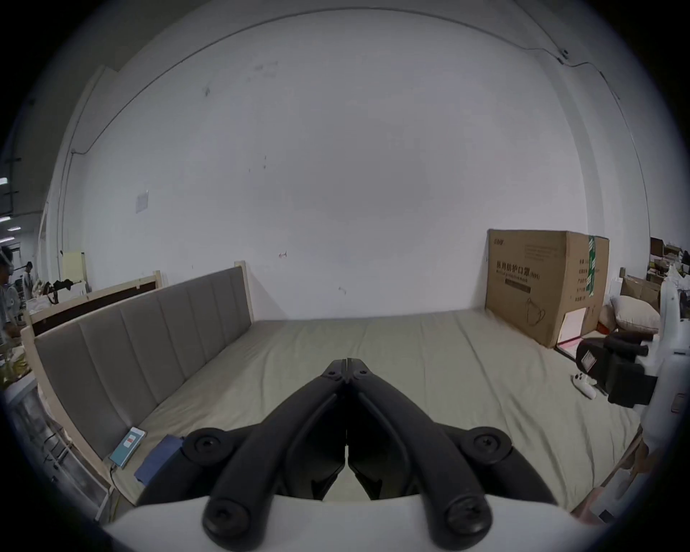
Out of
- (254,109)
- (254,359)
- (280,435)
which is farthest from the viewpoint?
(254,109)

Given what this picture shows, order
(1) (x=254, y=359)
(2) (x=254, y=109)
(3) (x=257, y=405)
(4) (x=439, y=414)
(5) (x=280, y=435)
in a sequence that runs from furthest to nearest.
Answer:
(2) (x=254, y=109) → (1) (x=254, y=359) → (3) (x=257, y=405) → (4) (x=439, y=414) → (5) (x=280, y=435)

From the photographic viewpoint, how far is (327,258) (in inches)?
44.62

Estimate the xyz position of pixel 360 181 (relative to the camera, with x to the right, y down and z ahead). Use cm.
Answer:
(8.6, -52.6, 104.4)

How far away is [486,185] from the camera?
1.000m

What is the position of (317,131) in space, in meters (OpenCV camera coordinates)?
(-0.162, -0.846, 0.992)

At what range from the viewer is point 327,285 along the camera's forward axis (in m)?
1.161

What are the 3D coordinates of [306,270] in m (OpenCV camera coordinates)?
(-0.222, -0.037, 1.150)

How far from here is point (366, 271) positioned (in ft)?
3.734

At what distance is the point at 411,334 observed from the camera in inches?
35.70

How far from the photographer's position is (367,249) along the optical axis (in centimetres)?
111.4

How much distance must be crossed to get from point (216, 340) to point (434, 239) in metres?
1.249

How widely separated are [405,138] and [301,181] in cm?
65.1

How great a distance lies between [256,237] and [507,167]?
169.8cm

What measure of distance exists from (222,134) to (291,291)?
1181 millimetres

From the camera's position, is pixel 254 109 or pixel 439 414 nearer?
pixel 439 414

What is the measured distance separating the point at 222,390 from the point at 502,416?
85.0 cm

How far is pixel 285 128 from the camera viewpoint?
3.252ft

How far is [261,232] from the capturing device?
1.118 metres

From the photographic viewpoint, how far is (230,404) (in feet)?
1.571

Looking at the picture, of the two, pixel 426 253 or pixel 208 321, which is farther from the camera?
pixel 426 253

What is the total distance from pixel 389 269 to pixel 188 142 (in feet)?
5.652
